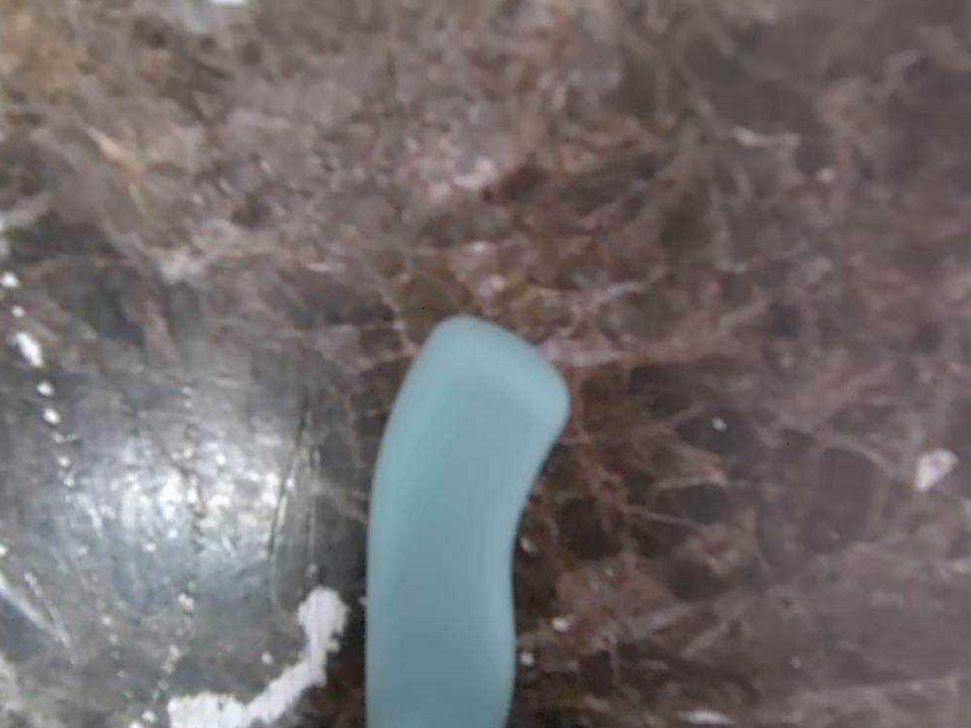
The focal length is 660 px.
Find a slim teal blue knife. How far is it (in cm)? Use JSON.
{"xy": [455, 511], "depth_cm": 7.3}
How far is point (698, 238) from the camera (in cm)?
7.3
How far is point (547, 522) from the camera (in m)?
0.09
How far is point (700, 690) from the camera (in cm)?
9.2
